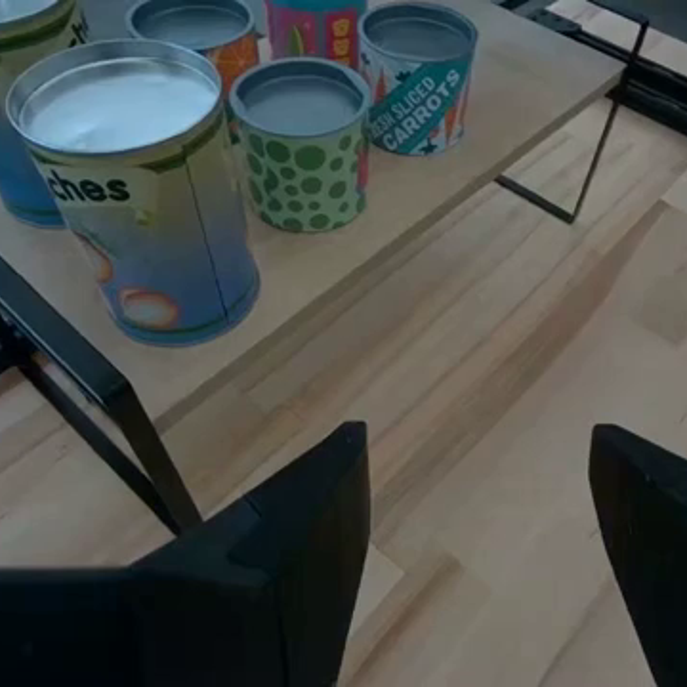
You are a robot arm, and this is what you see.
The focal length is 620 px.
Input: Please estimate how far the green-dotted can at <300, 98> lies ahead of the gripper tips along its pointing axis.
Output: 21.0 centimetres
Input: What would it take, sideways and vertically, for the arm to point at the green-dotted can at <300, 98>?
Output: left by 7.2 centimetres and up by 6.8 centimetres
